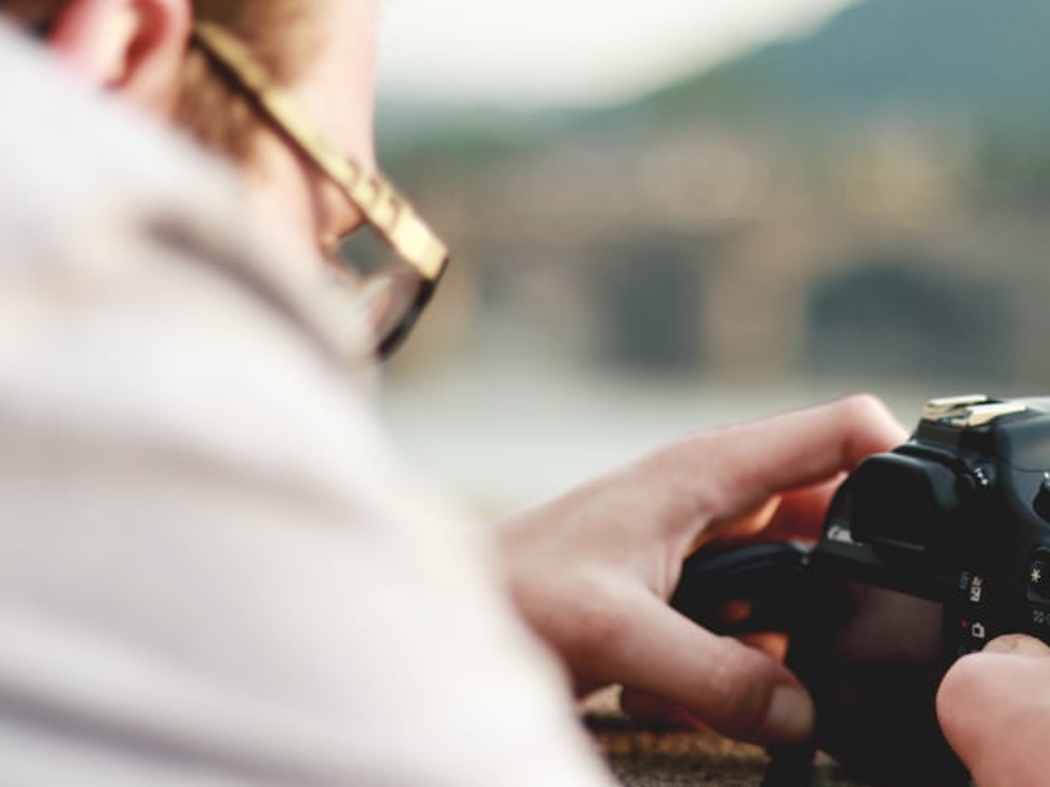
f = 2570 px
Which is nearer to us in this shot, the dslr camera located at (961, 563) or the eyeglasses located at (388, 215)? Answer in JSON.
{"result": "eyeglasses"}
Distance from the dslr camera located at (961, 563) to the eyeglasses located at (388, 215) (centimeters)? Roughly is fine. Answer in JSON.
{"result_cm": 20}
